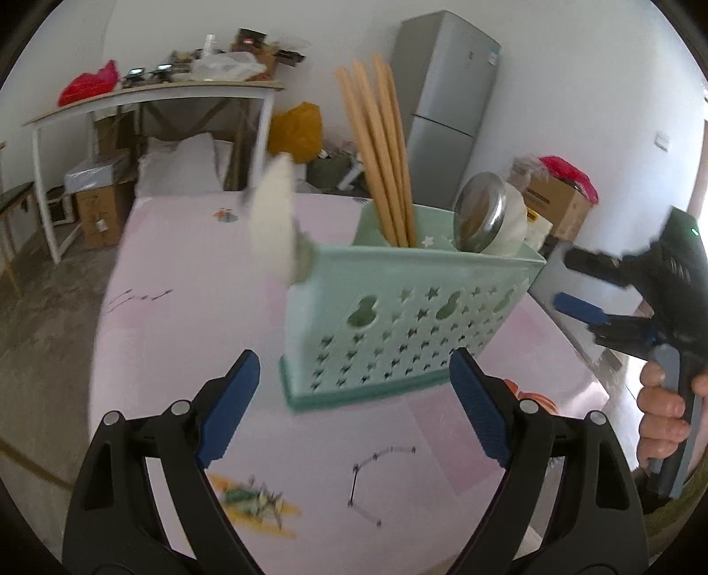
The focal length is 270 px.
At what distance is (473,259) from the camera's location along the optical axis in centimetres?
14.5

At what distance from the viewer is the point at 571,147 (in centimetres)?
112.2

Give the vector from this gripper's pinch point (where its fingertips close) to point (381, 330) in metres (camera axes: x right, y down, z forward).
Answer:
(0.015, -0.006, 0.028)

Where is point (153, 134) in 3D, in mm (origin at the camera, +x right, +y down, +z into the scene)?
(-1444, -1053, 1318)

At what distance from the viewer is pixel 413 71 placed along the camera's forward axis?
57.28 inches

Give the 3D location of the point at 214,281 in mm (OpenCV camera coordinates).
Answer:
(-156, -1, 272)

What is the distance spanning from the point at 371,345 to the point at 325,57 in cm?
222.9

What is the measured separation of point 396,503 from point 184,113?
2154mm

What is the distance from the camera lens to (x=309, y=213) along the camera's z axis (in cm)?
47.0

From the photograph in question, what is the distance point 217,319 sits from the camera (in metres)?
0.232

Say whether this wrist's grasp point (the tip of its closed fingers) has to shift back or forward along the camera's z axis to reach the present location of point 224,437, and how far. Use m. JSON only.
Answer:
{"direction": "back", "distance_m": 0.060}

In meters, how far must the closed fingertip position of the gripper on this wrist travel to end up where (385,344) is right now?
0.043

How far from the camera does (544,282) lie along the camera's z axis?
1.430 meters

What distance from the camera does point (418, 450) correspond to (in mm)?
179

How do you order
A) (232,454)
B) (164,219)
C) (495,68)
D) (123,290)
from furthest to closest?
(495,68)
(164,219)
(123,290)
(232,454)

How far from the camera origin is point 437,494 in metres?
0.148

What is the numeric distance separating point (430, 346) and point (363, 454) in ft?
0.310

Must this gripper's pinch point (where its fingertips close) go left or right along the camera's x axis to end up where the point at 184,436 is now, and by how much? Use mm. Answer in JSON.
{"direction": "left", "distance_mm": 47}

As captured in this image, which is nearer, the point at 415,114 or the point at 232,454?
the point at 232,454

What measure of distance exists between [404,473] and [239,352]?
165 mm

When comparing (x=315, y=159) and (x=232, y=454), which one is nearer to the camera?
(x=232, y=454)

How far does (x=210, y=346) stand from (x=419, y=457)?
19.4cm

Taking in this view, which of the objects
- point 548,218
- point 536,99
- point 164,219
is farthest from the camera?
point 536,99

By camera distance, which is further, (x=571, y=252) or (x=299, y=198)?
(x=299, y=198)

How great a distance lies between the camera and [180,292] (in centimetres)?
24.4

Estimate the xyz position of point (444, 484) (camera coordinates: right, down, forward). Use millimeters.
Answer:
(67, 153, 155)

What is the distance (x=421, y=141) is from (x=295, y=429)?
1.908m
